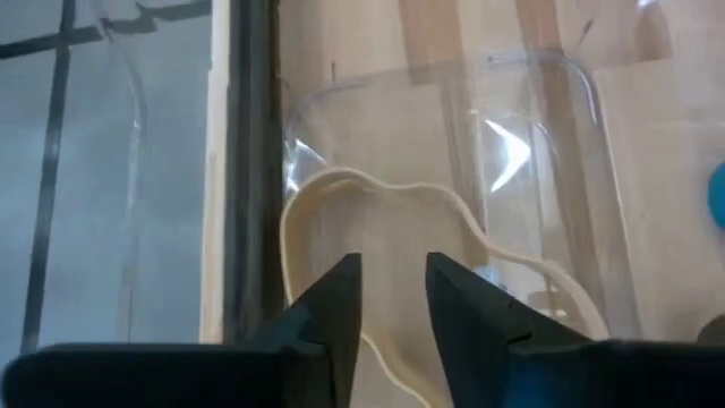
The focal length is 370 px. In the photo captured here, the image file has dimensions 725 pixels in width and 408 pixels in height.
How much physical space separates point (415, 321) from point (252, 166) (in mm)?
99

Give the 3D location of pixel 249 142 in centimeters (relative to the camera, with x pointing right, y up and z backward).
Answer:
(-5.3, 3.0, -16.9)

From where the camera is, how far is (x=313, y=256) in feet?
0.535

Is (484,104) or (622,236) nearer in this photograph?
(622,236)

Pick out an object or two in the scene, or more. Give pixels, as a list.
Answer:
- tan rubber band [374,204]

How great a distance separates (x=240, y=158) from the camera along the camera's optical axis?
0.168 m

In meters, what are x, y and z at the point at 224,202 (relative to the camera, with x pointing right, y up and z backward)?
(-0.063, 0.002, -0.166)

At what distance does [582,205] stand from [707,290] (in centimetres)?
5.1

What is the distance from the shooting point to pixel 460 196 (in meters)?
0.157

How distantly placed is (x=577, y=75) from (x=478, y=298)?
5.15 inches

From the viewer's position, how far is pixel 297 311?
6.9 cm

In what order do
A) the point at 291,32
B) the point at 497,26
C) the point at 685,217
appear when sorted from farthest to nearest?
the point at 291,32 → the point at 497,26 → the point at 685,217

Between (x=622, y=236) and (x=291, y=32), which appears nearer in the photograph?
(x=622, y=236)

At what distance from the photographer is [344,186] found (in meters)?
0.166

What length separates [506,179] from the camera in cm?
15.6

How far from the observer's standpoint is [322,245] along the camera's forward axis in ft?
0.539

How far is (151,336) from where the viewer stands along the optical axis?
0.187m
